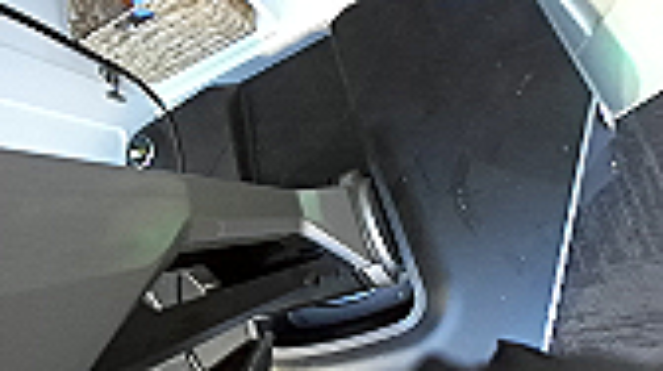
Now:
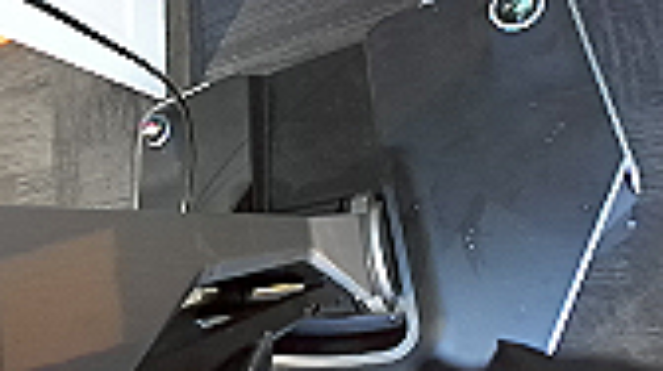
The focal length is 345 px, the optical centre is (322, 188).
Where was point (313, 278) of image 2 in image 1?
[309, 251]
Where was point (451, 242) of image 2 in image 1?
[443, 206]
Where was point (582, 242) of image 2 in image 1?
[567, 184]
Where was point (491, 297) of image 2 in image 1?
[490, 253]
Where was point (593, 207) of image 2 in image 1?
[573, 147]
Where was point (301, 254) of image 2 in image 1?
[294, 226]
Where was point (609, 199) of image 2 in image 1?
[586, 137]
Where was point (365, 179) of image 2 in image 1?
[349, 160]
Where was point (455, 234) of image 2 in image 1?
[446, 198]
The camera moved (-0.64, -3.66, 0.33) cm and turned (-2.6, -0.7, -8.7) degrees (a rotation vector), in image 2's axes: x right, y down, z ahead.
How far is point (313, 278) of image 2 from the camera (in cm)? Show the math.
In image 1: (309, 251)
Lens distortion: small
Corrected for the turn = (309, 251) rotated by (2.6, 0.7, 8.7) degrees = (305, 233)
Disparity in y = 233 - 278 = -45 px
Pixels from centre = 233 - 188 = 45 px
Depth = (focal length * move down - pixels from centre * move ahead) / disparity = (345 * (-3.66) - 45 * 0.33) / (-45) = (-1262.7 - 14.85) / (-45) = -1277.55 / (-45) = 28.4 cm
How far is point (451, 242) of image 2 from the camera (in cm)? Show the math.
In image 1: (443, 206)
Lens distortion: small
Corrected for the turn = (443, 206) rotated by (2.6, 0.7, 8.7) degrees = (444, 209)
Disparity in y = 209 - 242 = -33 px
Pixels from centre = 209 - 188 = 21 px
Depth = (focal length * move down - pixels from centre * move ahead) / disparity = (345 * (-3.66) - 21 * 0.33) / (-33) = (-1262.7 - 6.93) / (-33) = -1269.63 / (-33) = 38.5 cm
